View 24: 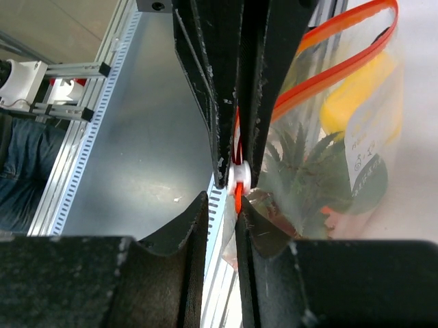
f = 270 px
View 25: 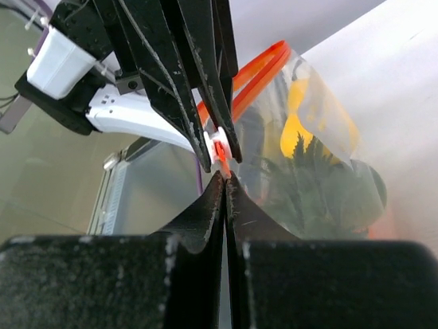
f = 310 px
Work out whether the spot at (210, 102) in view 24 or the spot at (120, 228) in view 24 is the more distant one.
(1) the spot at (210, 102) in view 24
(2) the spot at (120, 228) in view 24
(2)
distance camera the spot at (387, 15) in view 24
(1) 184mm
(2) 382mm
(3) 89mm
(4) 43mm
(2)
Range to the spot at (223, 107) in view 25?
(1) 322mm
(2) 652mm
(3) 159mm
(3)
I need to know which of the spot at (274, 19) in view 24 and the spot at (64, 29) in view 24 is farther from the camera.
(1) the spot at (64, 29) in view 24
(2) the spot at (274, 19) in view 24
(1)
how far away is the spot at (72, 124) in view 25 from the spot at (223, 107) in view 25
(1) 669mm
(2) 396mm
(2)
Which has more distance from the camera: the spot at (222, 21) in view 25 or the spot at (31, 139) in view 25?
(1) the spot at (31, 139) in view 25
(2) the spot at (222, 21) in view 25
(1)
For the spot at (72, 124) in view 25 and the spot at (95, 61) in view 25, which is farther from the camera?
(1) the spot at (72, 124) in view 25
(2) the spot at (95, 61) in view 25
(1)
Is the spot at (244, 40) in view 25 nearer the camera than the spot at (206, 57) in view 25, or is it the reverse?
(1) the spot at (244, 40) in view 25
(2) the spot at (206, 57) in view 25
(2)
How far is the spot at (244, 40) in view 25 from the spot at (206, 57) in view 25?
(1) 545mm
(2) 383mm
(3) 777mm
(1)
